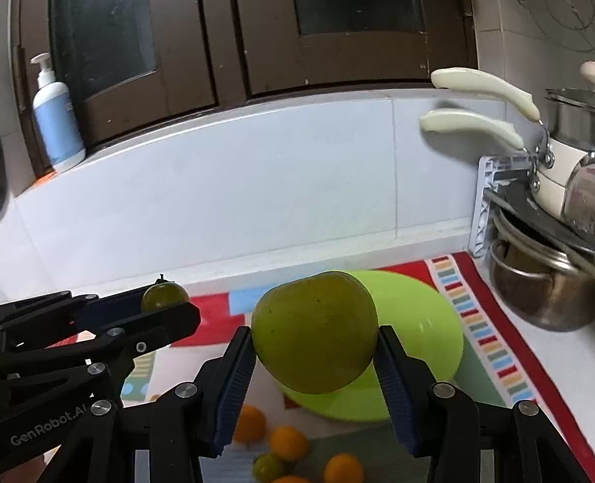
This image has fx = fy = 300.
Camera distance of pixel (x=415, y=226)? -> Pixel (x=415, y=226) is at a depth of 41.9 cm.
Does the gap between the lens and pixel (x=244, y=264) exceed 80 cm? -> No
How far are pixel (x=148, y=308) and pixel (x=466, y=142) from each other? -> The straight-line distance between pixel (x=148, y=308) and pixel (x=466, y=142) is 42.0 cm.
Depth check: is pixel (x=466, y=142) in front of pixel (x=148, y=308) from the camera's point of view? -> No
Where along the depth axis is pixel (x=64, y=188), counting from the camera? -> Pixel (x=64, y=188) sits 33.7 cm from the camera.
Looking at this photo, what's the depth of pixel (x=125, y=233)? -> Pixel (x=125, y=233) sits 38.4 cm from the camera.
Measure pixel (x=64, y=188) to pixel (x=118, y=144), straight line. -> Between pixel (x=64, y=188) and pixel (x=118, y=144), the distance is 10.4 cm.
